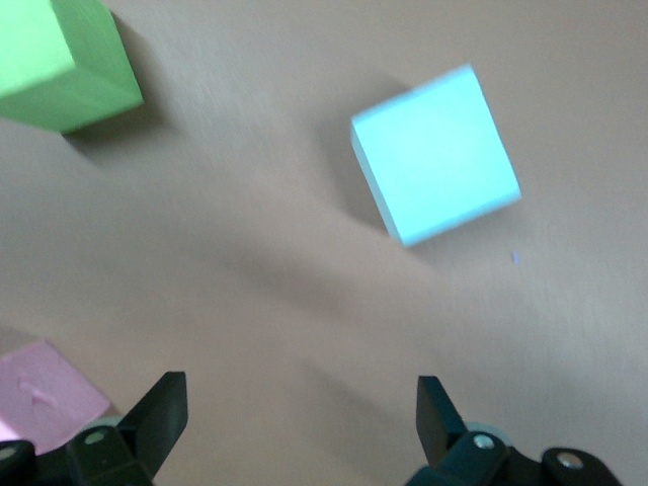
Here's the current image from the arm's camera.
To stop the light blue block @ column 428, row 147 from being pushed sideways into the pink block @ column 48, row 400, which side of the light blue block @ column 428, row 147 should a stopper go on, right or left, as the camera sees it? left
With scissors working down from the picture's top, which of the pink block @ column 48, row 400 or the green block @ column 66, row 73 do they reach first? the green block
Scanning the photo from top to bottom, do you reach the light blue block @ column 428, row 147 after the pink block @ column 48, row 400? no
From the viewpoint of someone standing in front of the camera but facing away from the lens, on which side, left or right, does the pink block @ column 48, row 400 sit relative to the light blue block @ column 428, row 147? left
